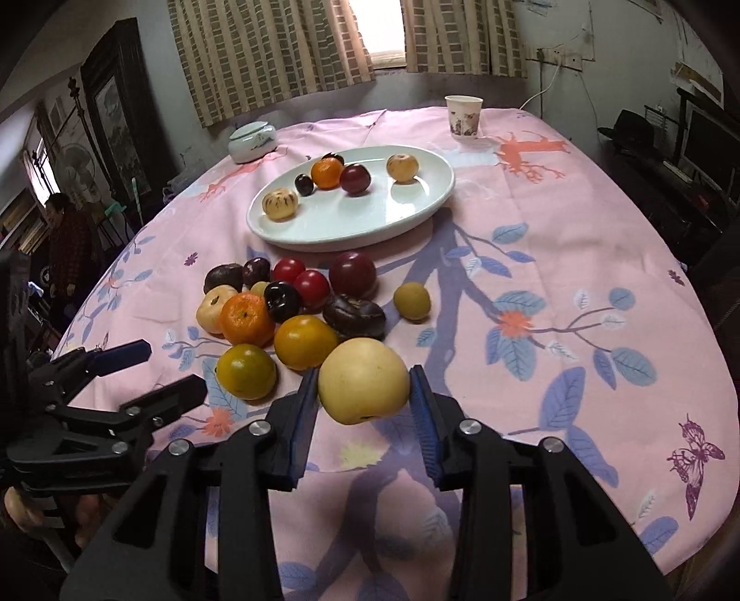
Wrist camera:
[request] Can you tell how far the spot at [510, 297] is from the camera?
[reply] 0.203 m
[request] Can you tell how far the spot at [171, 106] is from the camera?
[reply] 1.069 m
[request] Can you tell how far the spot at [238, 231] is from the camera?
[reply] 0.349 m
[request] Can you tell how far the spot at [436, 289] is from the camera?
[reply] 0.224 m
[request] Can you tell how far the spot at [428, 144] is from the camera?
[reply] 0.456 m
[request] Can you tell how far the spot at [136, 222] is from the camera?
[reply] 1.369 m
